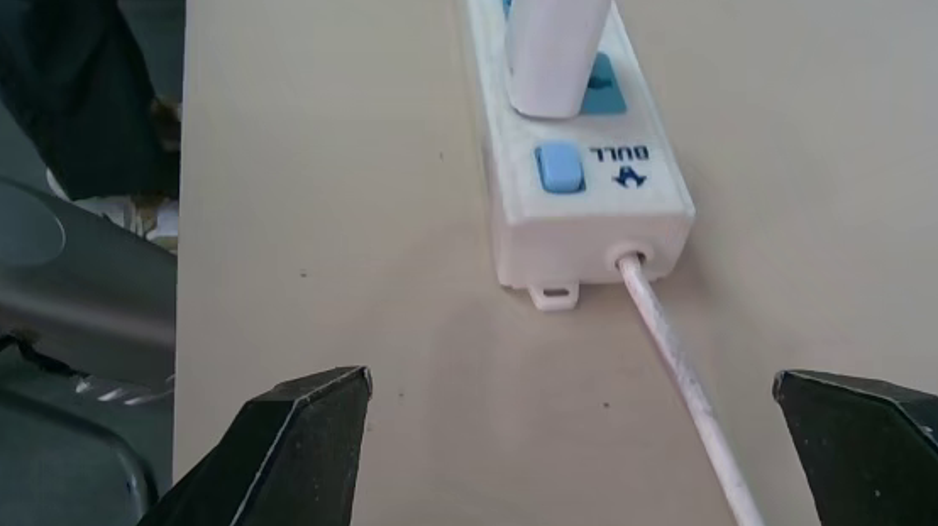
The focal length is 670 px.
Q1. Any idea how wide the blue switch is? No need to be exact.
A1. about 12 mm

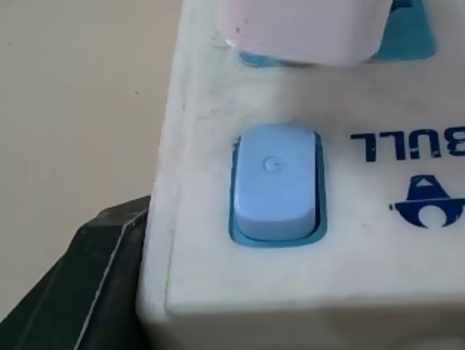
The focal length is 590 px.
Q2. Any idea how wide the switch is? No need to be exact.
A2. about 11 mm

